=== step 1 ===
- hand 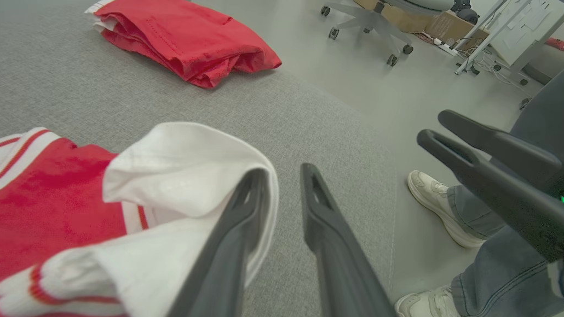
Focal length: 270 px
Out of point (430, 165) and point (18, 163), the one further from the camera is point (430, 165).
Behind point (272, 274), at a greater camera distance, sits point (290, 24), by 53.8 inches.
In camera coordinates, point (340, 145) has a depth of 11.9 inches.
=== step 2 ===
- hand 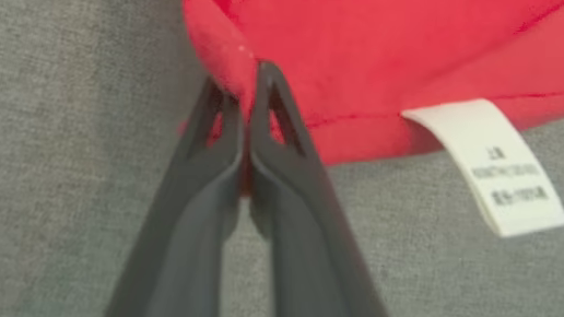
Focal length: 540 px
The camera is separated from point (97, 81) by 5.1 inches.
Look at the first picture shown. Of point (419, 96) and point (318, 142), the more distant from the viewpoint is point (419, 96).
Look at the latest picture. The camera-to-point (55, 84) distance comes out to 4.9 inches.
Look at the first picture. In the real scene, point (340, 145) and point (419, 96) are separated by 54.4 inches, point to point.
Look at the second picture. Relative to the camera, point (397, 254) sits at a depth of 7.0 inches.
